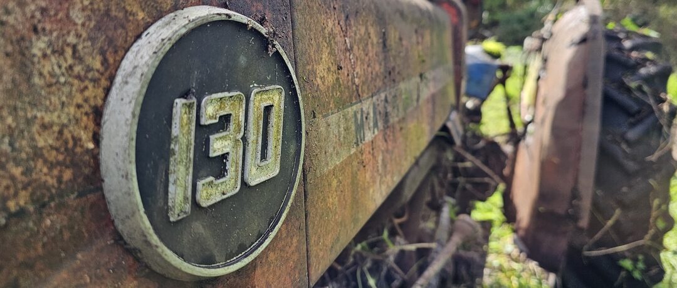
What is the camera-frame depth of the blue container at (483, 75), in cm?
114.7
